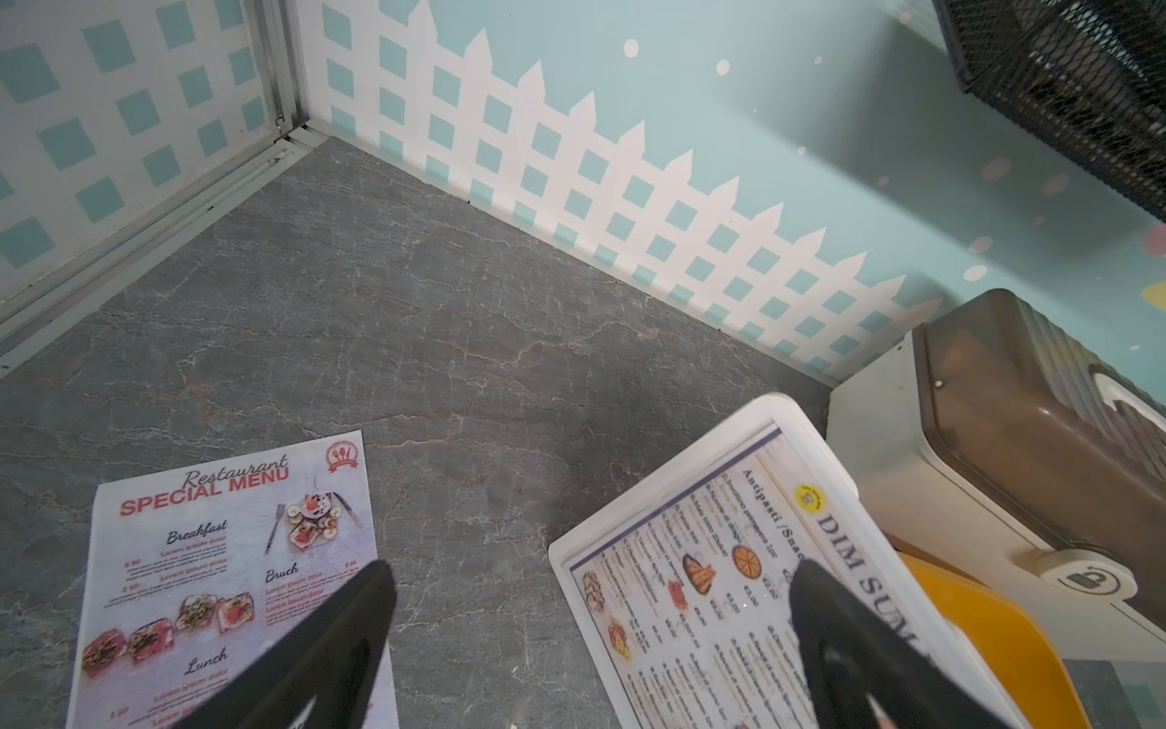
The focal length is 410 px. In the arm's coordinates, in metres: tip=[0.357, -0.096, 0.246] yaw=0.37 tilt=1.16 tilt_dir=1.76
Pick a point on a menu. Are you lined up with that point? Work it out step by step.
Menu: at (225, 545)
Spot straight below the gripper: (446, 651)
Gap right in the image ~ -0.143 m
Gap up in the image ~ 0.048 m
Image right, in the arm's axes = (cos(yaw), sin(yaw)) = (cos(0.37), sin(0.37)) = (0.932, 0.362)
Image up, in the arm's axes = (-sin(yaw), cos(yaw)) = (-0.362, 0.932)
Move = gap right * image right + gap up * image up = -0.143 * (0.932, 0.362) + 0.048 * (-0.362, 0.932) = (-0.151, -0.007) m
New position = tip + move = (0.357, -0.096) + (-0.151, -0.007) = (0.206, -0.103) m
Length of the move = sqrt((-0.151)**2 + (-0.007)**2) = 0.151 m
Lined up (within 0.02 m)? 0.151 >= 0.02, so no
